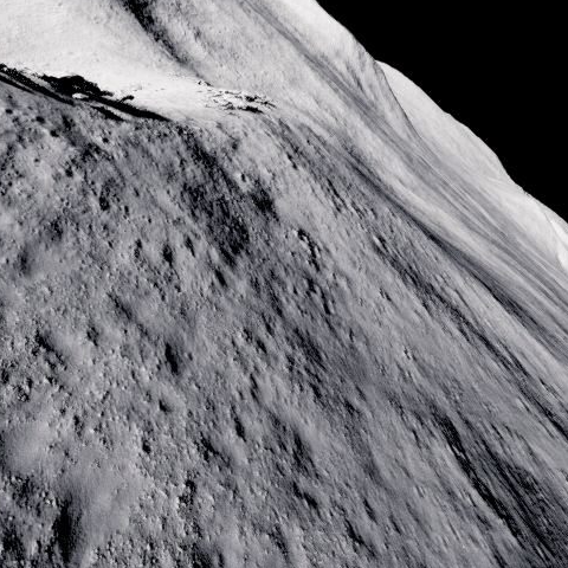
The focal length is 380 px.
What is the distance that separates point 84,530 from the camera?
19.9 feet

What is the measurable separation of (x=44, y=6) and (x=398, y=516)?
3136 inches

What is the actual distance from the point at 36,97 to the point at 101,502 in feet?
50.2

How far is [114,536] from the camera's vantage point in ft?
20.5

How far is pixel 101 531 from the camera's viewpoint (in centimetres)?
619

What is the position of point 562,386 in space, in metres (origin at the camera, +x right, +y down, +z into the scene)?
(23.77, 8.65, 33.61)

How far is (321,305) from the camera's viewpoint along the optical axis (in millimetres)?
16302

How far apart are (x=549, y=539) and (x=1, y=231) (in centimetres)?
2022

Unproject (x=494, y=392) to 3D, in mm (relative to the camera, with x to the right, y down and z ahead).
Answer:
(11901, 6087, 22210)

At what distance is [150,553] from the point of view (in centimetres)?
642

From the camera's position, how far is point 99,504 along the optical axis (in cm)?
643

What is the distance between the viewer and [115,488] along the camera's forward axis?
6735 mm

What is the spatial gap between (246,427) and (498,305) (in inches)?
1531

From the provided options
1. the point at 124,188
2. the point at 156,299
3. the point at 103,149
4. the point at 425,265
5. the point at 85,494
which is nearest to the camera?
the point at 85,494

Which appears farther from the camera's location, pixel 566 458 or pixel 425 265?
pixel 425 265

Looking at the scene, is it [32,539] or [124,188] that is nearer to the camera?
[32,539]

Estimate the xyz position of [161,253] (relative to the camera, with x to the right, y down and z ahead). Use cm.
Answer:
(-393, -99, 1197)

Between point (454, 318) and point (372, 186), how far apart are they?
71.7 feet

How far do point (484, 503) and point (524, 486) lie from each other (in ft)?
13.7

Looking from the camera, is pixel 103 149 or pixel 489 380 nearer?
pixel 103 149

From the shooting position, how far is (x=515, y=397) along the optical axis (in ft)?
78.5

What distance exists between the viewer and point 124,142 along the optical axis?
15423mm

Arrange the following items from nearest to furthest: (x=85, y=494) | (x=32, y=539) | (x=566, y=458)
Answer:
(x=32, y=539), (x=85, y=494), (x=566, y=458)
